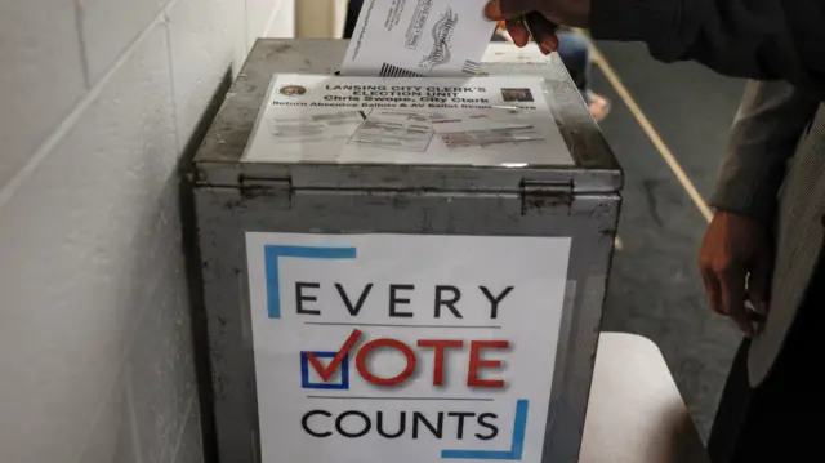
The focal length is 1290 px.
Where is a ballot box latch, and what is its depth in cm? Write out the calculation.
Pixel: (545, 195)
Opposite edges: (521, 197), (572, 192)
Size in the image = sqrt((572 - 521)^2 + (197 - 192)^2) = 51 px
True size: about 4.3 cm
Depth = focal length * true size / size in the image = 1290 * 4.3 / 51 = 108.8 cm
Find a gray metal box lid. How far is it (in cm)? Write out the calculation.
Pixel: (400, 174)
Opposite edges: (214, 124), (609, 147)
Size in the image = sqrt((609 - 214)^2 + (147 - 124)^2) = 396 px
True size: about 33.7 cm
Depth = focal length * true size / size in the image = 1290 * 33.7 / 396 = 109.8 cm
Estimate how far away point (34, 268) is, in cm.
85.6
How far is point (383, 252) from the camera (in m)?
1.100
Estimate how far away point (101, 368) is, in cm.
97.4
